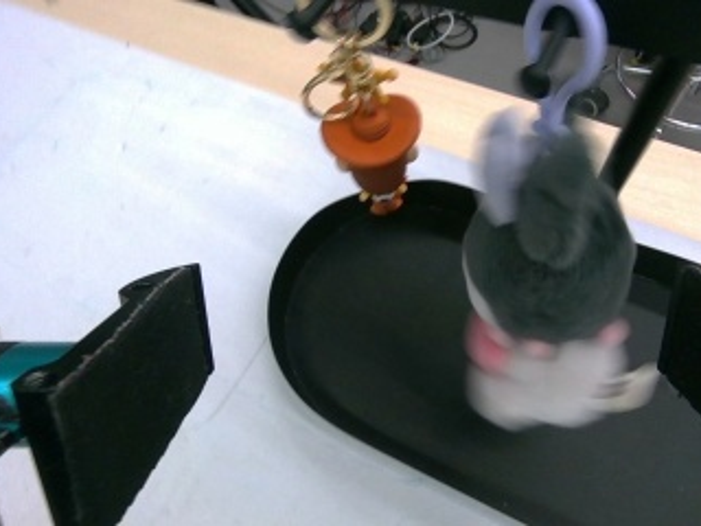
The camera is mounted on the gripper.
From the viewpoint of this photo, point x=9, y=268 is 13.5 inches away.
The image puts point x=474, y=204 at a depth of 11.2 inches.
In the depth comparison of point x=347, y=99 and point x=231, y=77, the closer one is point x=347, y=99.
